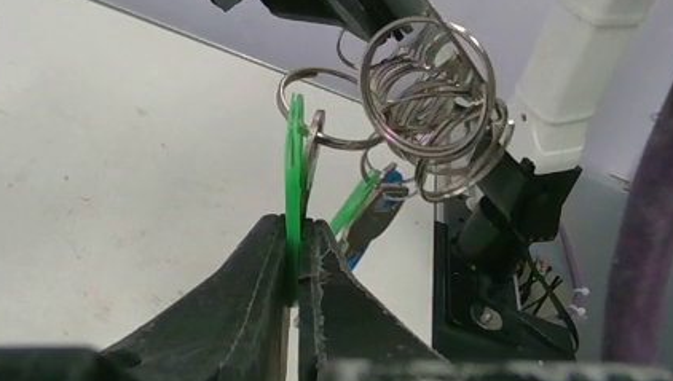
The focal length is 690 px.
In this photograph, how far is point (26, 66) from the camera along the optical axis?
2.238ft

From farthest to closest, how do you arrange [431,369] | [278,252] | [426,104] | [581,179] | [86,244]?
[581,179], [86,244], [426,104], [278,252], [431,369]

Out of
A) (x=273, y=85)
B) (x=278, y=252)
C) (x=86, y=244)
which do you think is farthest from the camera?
(x=273, y=85)

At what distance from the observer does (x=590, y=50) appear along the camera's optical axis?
1.646 ft

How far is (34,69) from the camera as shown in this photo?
680 mm

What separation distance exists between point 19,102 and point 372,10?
1.795 feet

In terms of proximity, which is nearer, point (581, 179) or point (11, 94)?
point (11, 94)

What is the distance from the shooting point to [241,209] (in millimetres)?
630

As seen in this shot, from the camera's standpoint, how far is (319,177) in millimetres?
707

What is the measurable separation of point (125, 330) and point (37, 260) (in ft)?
0.287

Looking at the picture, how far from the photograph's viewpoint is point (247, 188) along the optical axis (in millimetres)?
656

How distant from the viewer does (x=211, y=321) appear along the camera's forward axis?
0.291ft

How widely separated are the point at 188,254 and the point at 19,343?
151mm

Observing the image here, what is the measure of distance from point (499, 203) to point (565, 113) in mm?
102

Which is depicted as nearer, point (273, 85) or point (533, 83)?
point (533, 83)

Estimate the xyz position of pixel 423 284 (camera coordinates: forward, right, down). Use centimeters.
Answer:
(64.2, 7.9, 8.5)

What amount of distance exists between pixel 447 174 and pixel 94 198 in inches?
17.91

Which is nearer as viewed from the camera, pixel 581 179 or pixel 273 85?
pixel 273 85

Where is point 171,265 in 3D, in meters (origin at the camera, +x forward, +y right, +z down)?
(0.549, -0.131, 0.059)

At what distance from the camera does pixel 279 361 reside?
112 millimetres

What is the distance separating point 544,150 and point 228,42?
49.3 cm

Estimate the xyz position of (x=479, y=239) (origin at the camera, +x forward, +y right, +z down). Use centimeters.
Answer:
(65.1, 13.3, 4.5)

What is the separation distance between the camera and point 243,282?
103mm
